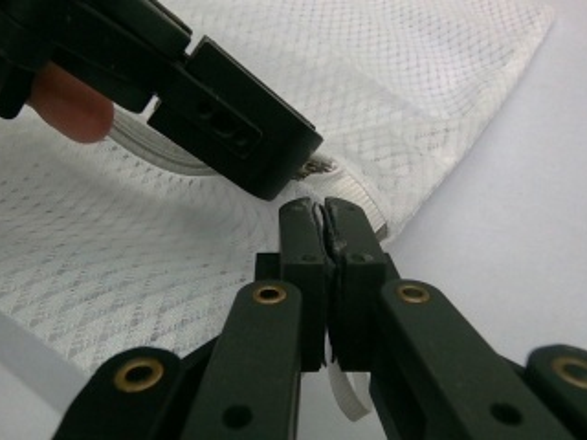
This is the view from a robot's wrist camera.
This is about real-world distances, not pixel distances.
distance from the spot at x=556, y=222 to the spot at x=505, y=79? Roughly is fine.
0.10 m

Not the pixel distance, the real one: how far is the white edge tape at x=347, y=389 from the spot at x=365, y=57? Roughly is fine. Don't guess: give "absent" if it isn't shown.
0.19 m

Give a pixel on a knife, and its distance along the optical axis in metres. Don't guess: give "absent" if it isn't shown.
absent

